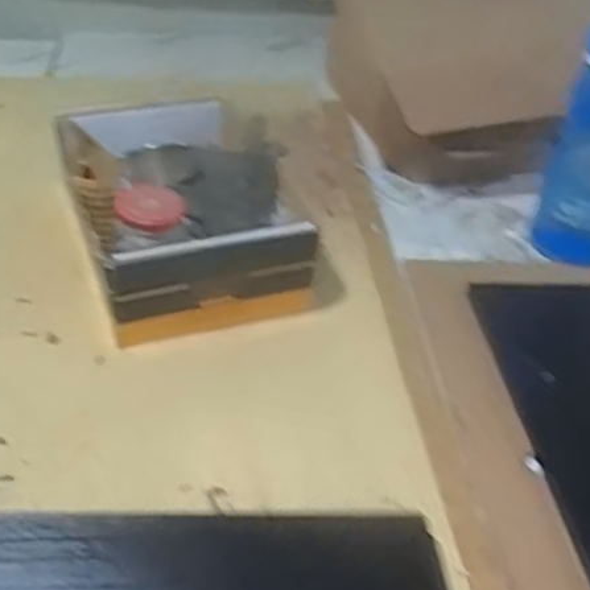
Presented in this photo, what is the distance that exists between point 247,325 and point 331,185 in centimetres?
31.4

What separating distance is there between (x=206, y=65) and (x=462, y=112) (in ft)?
1.670

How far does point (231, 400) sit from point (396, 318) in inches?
8.16

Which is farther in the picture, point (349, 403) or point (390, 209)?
point (390, 209)

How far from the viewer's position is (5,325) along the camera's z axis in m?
0.792

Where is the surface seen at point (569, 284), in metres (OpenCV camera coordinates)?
(0.296, -0.011, 0.920)

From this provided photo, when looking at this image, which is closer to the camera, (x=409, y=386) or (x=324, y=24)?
(x=409, y=386)

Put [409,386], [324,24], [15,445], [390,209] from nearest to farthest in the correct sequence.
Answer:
[15,445] < [409,386] < [390,209] < [324,24]

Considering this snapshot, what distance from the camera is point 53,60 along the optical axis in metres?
1.289

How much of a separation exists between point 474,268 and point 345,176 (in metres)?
0.220

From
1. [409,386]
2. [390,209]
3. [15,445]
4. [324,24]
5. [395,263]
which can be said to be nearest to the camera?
[15,445]

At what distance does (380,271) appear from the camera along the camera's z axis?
91.1cm

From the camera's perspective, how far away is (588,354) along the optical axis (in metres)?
0.812

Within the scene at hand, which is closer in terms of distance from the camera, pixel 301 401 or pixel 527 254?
pixel 301 401

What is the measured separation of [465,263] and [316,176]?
0.221 m

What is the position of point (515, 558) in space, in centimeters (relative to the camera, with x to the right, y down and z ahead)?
(16.8, 20.3, 64.7)

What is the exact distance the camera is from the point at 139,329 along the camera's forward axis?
0.769m

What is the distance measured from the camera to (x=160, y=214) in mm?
776

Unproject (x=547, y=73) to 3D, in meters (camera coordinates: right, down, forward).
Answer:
(0.341, -0.302, 1.154)

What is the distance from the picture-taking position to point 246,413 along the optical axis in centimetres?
72.4

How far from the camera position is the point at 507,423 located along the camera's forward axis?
762mm

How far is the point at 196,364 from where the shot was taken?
76.5 centimetres

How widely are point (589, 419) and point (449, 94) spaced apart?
62.8 cm
